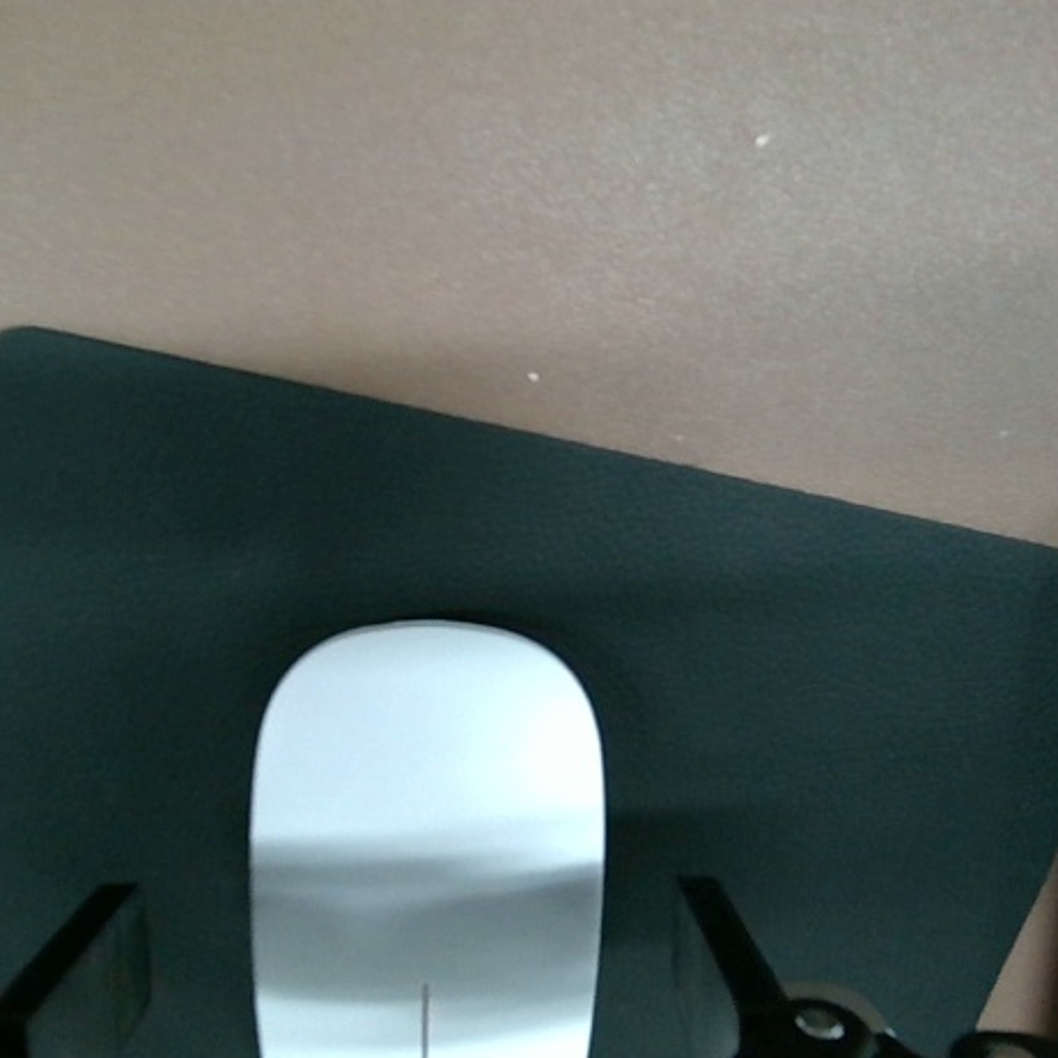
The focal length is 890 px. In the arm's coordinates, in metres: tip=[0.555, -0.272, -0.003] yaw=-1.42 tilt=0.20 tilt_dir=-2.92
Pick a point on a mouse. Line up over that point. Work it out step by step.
Mouse: pixel (428, 861)
Spot straight below the gripper: (414, 897)
Gap right in the picture ≈ 0.004 m
Gap up in the picture ≈ 0.019 m
Picture right, in the arm's axes = (cos(yaw), sin(yaw)) = (cos(-1.42), sin(-1.42)) = (0.150, -0.989)
Picture up, in the arm's axes = (-sin(yaw), cos(yaw)) = (0.989, 0.150)
Move = gap right × picture right + gap up × picture up = 0.004 × (0.150, -0.989) + 0.019 × (0.989, 0.150) = (0.019, -0.001) m
Goal = tip + move = (0.555, -0.272) + (0.019, -0.001) = (0.574, -0.273) m
Length of the move = √(0.019² + (-0.001)²) = 0.019 m
Lined up to begin with (within 0.02 m)? 0.019 < 0.02, so yes
